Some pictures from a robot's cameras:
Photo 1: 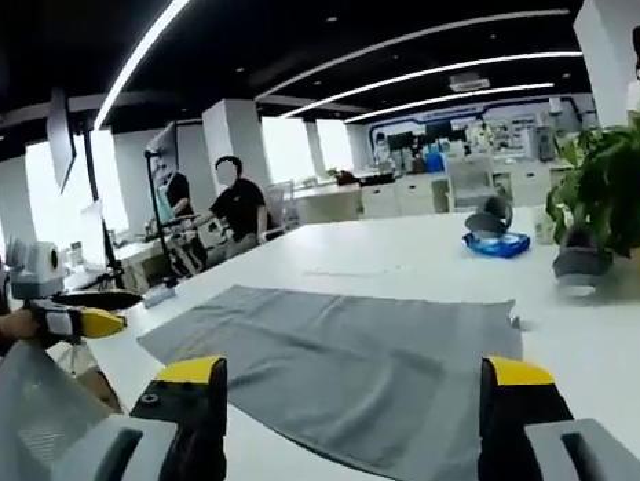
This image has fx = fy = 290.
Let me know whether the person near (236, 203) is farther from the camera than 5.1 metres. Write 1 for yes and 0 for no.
0
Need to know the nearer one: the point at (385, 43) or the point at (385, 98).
The point at (385, 43).
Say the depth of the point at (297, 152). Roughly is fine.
5.9 metres.
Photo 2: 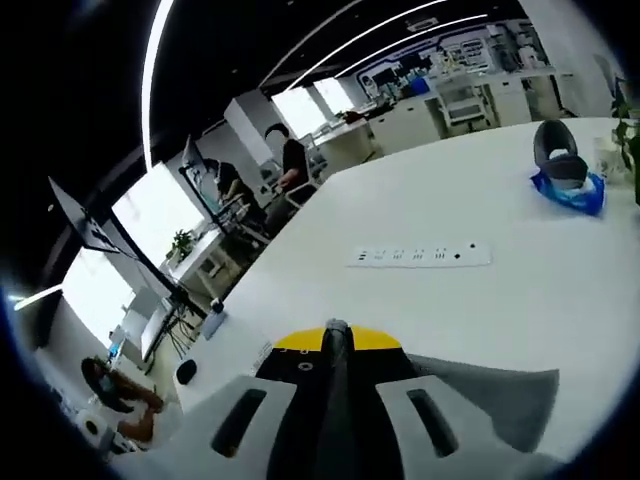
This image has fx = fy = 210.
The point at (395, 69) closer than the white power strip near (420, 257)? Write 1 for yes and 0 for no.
0
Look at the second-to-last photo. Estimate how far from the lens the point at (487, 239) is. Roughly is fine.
0.6 metres.
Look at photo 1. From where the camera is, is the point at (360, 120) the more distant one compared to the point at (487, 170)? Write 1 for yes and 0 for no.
1
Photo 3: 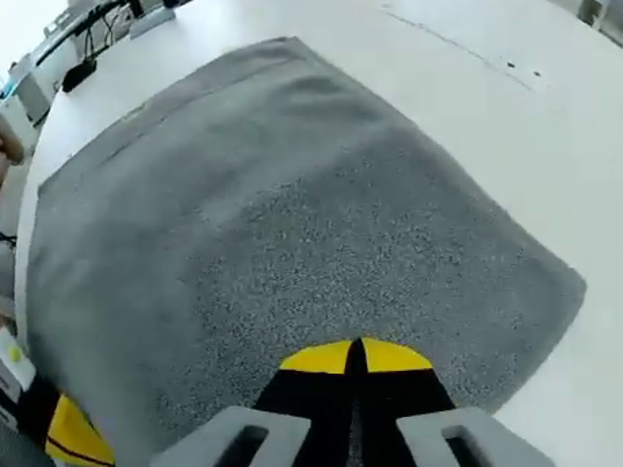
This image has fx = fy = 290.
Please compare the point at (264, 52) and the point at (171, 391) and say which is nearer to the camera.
The point at (171, 391).
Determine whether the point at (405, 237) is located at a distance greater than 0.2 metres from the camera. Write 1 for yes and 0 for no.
0
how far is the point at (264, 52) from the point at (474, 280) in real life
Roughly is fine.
0.3 metres.
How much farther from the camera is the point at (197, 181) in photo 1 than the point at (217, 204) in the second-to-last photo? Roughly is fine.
3.3 metres.
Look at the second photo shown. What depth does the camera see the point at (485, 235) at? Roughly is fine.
0.3 metres.
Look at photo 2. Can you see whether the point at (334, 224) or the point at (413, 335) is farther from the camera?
The point at (334, 224).
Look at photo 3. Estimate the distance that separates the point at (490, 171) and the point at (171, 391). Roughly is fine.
0.2 metres.
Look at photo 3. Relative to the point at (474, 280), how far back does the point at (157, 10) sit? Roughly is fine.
0.3 metres.
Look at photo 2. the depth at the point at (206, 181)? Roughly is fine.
1.6 metres.
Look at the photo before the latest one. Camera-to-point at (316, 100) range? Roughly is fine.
5.1 metres.
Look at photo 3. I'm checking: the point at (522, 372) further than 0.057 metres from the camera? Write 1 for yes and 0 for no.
1
